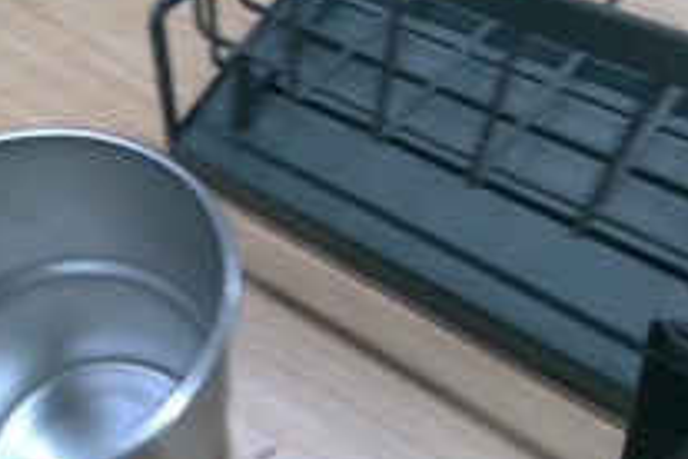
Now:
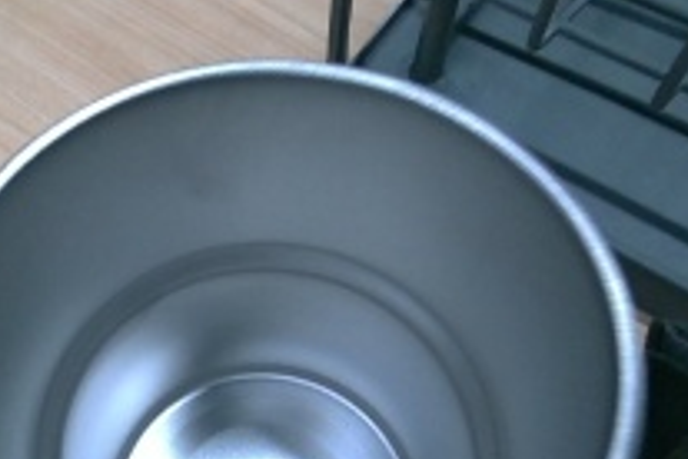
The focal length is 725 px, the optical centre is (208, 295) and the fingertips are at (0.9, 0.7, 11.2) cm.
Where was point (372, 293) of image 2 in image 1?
[163, 292]
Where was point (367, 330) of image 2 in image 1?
[166, 321]
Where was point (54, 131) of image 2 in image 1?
out of view
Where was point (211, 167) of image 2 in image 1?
[19, 205]
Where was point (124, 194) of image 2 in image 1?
out of view
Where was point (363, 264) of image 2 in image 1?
[153, 271]
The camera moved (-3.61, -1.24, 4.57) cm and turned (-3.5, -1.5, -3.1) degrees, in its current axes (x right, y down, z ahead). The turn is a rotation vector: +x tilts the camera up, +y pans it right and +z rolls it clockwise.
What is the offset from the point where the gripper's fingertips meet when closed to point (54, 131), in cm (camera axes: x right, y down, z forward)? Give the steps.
Same point in image 1: out of view, so can't triangulate
Depth ≈ 9.4 cm
Right of the camera = (x − centre x) × depth ÷ focal length = (54 − 208) × 9.4 ÷ 725 = -2.0 cm
Down from the camera = (y − centre y) × depth ÷ focal length = (131 − 295) × 9.4 ÷ 725 = -2.1 cm
Offset = (right, down, depth) − fingertips = (-2.0, -2.1, 9.4) − (0.9, 0.7, 11.2) = (-2.9, -2.8, -1.8) cm
Between the fingers? no
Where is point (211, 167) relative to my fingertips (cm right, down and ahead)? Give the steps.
Same point in image 1: (19, 205)
Lens distortion: small
Corrected for the turn = (19, 205) rotated by (3.5, 1.5, 3.1) degrees = (44, 151)
Disparity in x = 44 − 211 = -167 px
Pixels from centre = 44 − 208 = -164 px
Depth = (focal length × move right − pixels from centre × move ahead) ÷ disparity = (725 × (-3.61) − (-164) × 4.57) ÷ (-167) = (-2617.25 − (-749.48)) ÷ (-167) = -1867.77 ÷ (-167) = 11.2 cm
Right of the camera = (x − centre x) × depth ÷ focal length = (211 − 208) × 11.2 ÷ 725 = 0.0 cm
Down from the camera = (y − centre y) × depth ÷ focal length = (167 − 295) × 11.2 ÷ 725 = -2.0 cm
Offset = (right, down, depth) − fingertips = (0.0, -2.0, 11.2) − (0.9, 0.7, 11.2) = (-0.9, -2.7, 0.0) cm
Between the fingers? no
